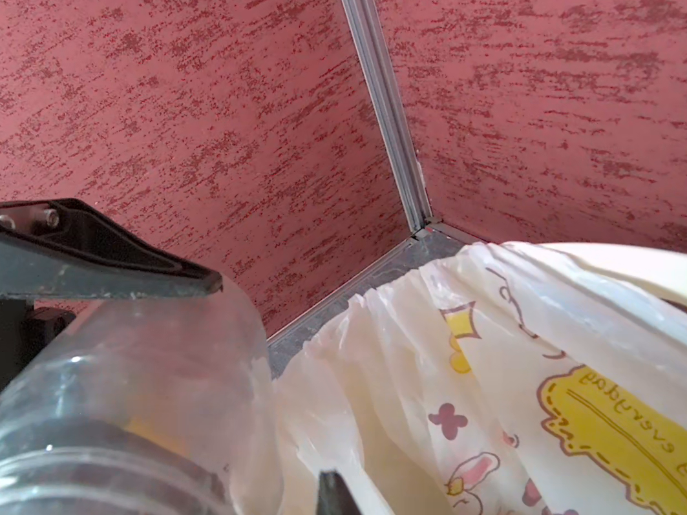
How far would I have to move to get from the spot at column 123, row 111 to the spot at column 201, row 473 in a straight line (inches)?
approximately 23.5 inches
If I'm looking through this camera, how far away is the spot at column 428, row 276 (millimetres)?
approximately 275 millimetres
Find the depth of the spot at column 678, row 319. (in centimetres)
approximately 21.3 centimetres
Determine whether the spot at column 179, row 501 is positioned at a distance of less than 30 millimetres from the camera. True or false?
false
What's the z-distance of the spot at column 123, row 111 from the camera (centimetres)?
approximately 55.7 centimetres
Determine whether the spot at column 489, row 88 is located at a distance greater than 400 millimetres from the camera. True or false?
true
